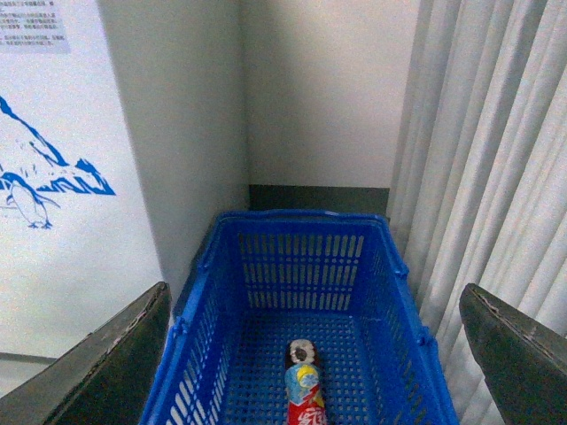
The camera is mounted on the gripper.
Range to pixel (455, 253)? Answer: 55.2 cm
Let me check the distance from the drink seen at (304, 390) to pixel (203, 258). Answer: 27.4 cm
